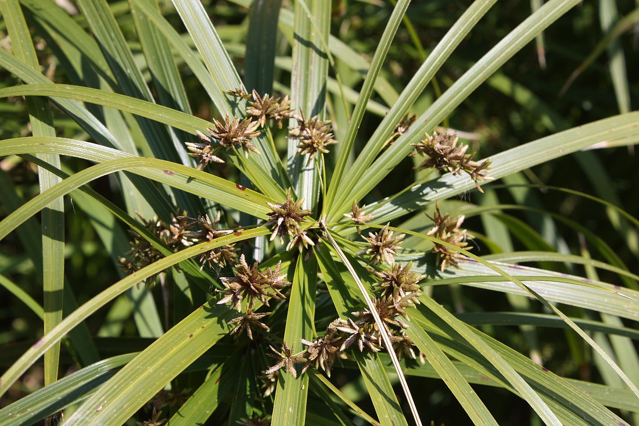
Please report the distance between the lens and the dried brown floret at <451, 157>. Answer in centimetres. The dried brown floret at <451, 157> sits about 24.3 centimetres away.
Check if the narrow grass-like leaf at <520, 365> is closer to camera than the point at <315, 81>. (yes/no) yes
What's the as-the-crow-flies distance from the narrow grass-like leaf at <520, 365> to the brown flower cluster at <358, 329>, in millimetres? They're about 69 millimetres apart.
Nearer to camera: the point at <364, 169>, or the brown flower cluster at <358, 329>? Looks like the brown flower cluster at <358, 329>.
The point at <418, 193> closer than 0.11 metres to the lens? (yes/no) no
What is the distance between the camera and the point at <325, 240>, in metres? Around 0.245 metres.
